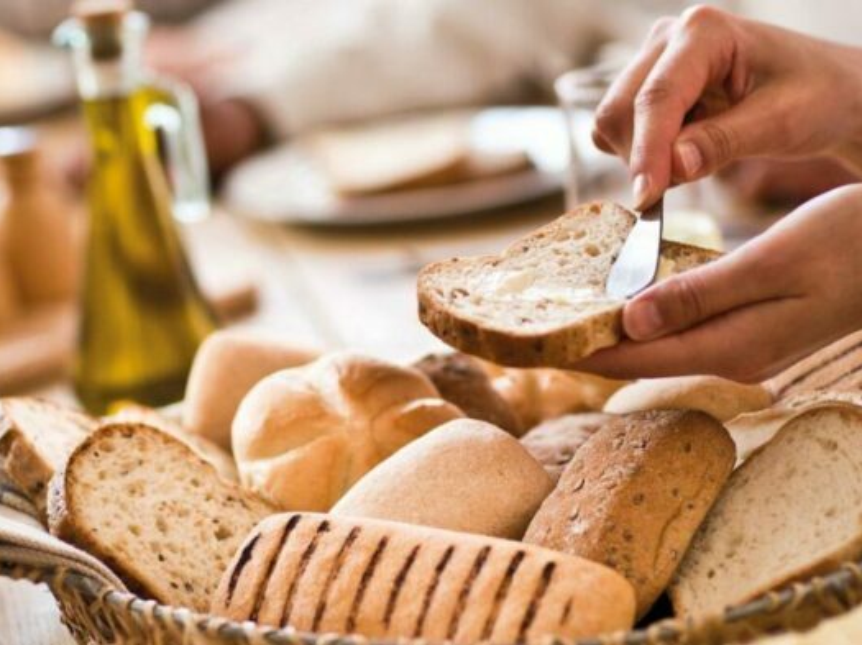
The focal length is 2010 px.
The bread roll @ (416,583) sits 28 in from the camera.
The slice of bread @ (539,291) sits 32 in from the camera.
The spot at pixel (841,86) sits 35 in from the camera.
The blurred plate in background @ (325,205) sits 56 in from the camera.
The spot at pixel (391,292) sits 50 in from the camera.
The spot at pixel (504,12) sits 69 in from the camera.
